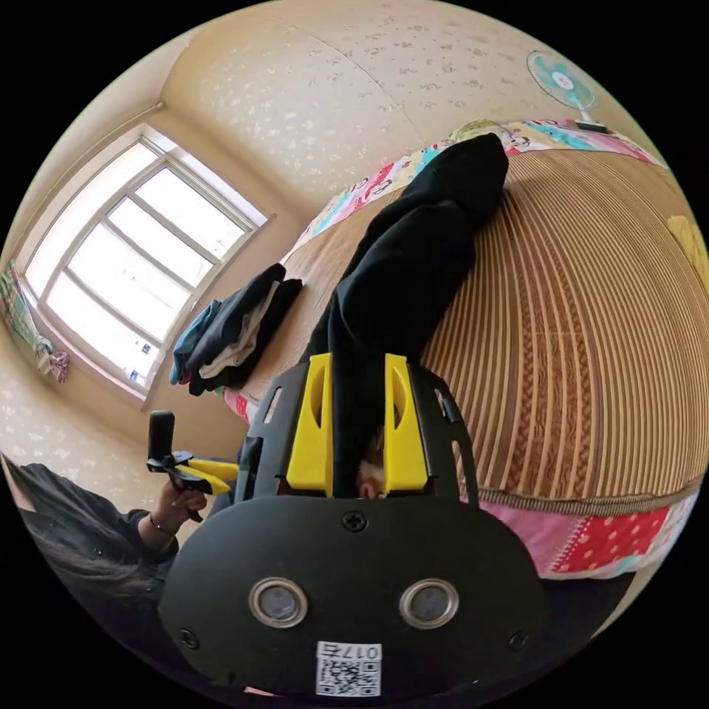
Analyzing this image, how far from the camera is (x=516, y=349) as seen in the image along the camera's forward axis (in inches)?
6.12

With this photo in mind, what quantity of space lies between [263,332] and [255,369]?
0.108 m

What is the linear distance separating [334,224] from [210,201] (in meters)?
1.629

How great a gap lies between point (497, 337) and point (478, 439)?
0.333 feet

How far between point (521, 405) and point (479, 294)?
0.467 feet

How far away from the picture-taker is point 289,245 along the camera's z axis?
5.607 ft

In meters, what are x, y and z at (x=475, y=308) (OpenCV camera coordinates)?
(0.141, -0.061, 0.208)

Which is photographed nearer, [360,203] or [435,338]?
[435,338]

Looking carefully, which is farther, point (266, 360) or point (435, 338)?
point (266, 360)

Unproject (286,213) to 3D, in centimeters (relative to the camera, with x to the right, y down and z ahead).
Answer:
(-63.6, -143.4, 164.3)

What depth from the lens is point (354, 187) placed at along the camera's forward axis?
122.7 centimetres

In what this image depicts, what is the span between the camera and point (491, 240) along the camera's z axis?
0.239 metres

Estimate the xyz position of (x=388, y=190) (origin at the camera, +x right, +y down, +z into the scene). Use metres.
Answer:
(0.155, -0.714, 0.681)

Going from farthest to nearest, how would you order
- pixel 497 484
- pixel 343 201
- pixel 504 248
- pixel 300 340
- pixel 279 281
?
pixel 343 201
pixel 279 281
pixel 300 340
pixel 504 248
pixel 497 484

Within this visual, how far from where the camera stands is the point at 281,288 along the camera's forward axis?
586 mm

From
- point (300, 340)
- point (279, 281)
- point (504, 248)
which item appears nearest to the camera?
point (504, 248)

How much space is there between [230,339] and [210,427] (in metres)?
1.307

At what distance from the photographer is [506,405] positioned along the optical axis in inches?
5.49

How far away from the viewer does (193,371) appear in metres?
0.551

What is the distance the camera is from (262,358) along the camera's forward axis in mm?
527

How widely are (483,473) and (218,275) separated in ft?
5.978

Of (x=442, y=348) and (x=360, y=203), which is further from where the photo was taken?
(x=360, y=203)

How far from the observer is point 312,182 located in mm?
1362
